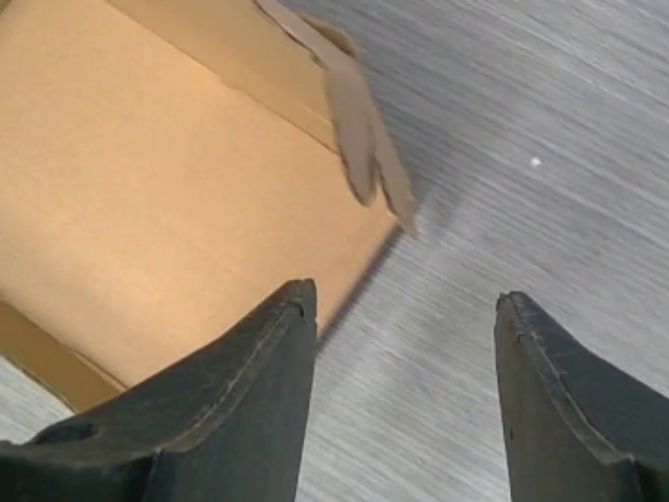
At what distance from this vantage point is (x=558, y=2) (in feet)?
0.946

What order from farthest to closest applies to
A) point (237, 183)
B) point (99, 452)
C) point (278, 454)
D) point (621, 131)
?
point (237, 183) → point (621, 131) → point (278, 454) → point (99, 452)

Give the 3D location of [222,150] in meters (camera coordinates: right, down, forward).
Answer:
(-0.046, -0.042, 0.310)

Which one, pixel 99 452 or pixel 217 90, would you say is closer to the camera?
pixel 99 452

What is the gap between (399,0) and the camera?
30.0 cm

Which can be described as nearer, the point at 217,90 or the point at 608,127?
the point at 608,127

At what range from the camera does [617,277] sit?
28.0cm

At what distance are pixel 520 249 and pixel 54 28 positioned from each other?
8.71 inches

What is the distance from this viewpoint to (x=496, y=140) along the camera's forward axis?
0.290 metres

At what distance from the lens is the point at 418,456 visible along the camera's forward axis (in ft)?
0.953

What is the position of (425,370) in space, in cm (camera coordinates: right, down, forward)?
(3.7, 4.7, 29.1)

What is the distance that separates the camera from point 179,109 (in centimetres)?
31.4

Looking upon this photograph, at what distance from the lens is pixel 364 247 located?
29.8cm

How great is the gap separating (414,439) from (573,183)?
12.0cm

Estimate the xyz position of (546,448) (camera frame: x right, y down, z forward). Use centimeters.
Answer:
(2.6, 2.4, 8.9)

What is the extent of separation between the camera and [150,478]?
0.060 metres

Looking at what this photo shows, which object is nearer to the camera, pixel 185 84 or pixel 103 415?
pixel 103 415

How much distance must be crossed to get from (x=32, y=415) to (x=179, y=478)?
279 mm

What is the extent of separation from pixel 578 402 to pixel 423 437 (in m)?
0.213

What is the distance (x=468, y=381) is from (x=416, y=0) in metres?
0.158

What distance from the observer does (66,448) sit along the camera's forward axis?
0.071 metres

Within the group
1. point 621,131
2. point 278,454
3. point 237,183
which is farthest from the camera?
point 237,183

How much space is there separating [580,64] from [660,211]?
6.8 centimetres
